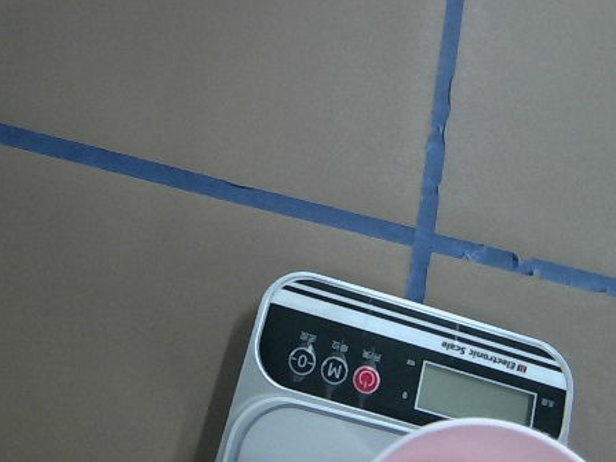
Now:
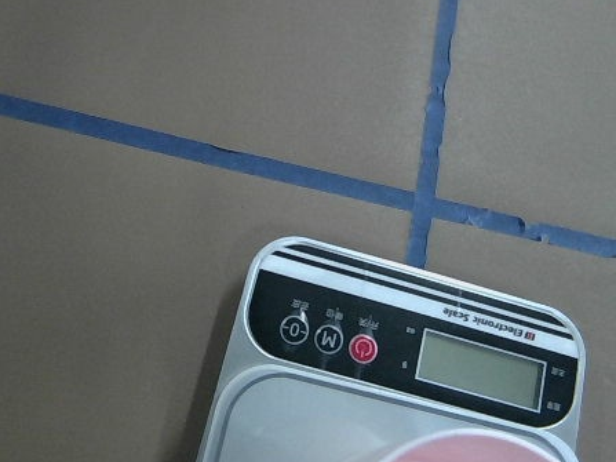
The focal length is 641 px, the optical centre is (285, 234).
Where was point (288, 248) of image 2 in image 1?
[297, 283]
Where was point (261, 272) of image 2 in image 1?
[271, 306]
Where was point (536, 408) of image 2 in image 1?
hidden
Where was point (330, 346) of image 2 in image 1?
[335, 377]
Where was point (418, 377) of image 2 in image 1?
[417, 407]
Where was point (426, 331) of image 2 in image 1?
[425, 363]
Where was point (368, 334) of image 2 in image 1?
[371, 366]
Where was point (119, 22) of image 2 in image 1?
[136, 60]
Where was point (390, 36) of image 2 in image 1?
[394, 77]
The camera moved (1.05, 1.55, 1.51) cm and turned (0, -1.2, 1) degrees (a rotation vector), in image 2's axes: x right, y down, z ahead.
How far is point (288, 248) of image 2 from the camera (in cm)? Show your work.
Match in image 1: (297, 283)
Lens distortion: small
Without the rotation = (297, 283) rotated by (0, 1.2, -1) degrees = (311, 283)
Disparity in y = 283 - 248 = 35 px
Pixels from centre = 283 - 234 = 49 px
Depth = (focal length · move down - pixels from centre · move ahead) / disparity = (641 · 1.55 - 49 · 1.51) / 35 = (993.55 - 73.99) / 35 = 919.56 / 35 = 26.3 cm
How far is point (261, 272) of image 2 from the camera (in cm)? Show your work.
Match in image 1: (271, 306)
Lens distortion: small
Without the rotation = (271, 306) rotated by (0, 1.2, -1) degrees = (286, 306)
Disparity in y = 306 - 272 = 34 px
Pixels from centre = 306 - 234 = 72 px
Depth = (focal length · move down - pixels from centre · move ahead) / disparity = (641 · 1.55 - 72 · 1.51) / 34 = (993.55 - 108.72) / 34 = 884.83 / 34 = 26.0 cm
